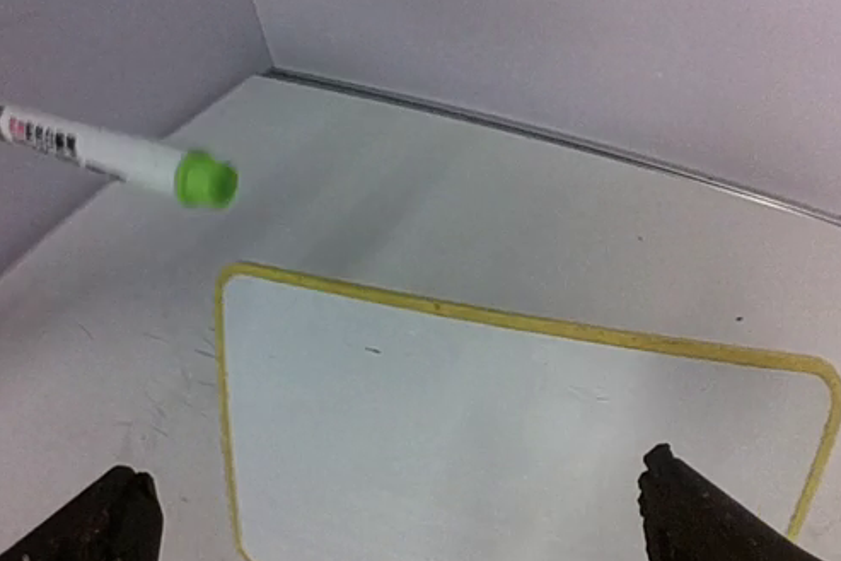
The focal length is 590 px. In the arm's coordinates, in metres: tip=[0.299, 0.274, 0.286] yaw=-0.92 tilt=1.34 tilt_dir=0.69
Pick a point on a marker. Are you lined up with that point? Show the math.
Marker: pixel (198, 181)
Spot straight below the gripper: below the image
Error right in the image ≈ -0.030 m
Error up in the image ≈ 0.043 m
Image right, in the arm's axes = (cos(yaw), sin(yaw)) = (cos(-0.92), sin(-0.92)) = (0.606, -0.796)
Image up, in the arm's axes = (-sin(yaw), cos(yaw)) = (0.796, 0.606)
Move = error right * image right + error up * image up = -0.030 * (0.606, -0.796) + 0.043 * (0.796, 0.606) = (0.016, 0.050) m
Goal = tip + move = (0.299, 0.274) + (0.016, 0.050) = (0.315, 0.324) m
Distance to move = sqrt(0.016^2 + 0.050^2) = 0.052 m
Lined up (within 0.02 m)? 0.052 >= 0.02, so no
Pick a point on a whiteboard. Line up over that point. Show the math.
Whiteboard: pixel (434, 456)
Spot straight below the gripper: below the image
Error right in the image ≈ -0.010 m
Error up in the image ≈ 0.083 m
Image right, in the arm's axes = (cos(yaw), sin(yaw)) = (cos(-0.92), sin(-0.92)) = (0.606, -0.796)
Image up, in the arm's axes = (-sin(yaw), cos(yaw)) = (0.796, 0.606)
Move = error right * image right + error up * image up = -0.010 * (0.606, -0.796) + 0.083 * (0.796, 0.606) = (0.060, 0.058) m
Goal = tip + move = (0.299, 0.274) + (0.060, 0.058) = (0.359, 0.332) m
Distance to move = sqrt(0.060^2 + 0.058^2) = 0.083 m
Lined up before moving (within 0.02 m)? 0.083 >= 0.02, so no
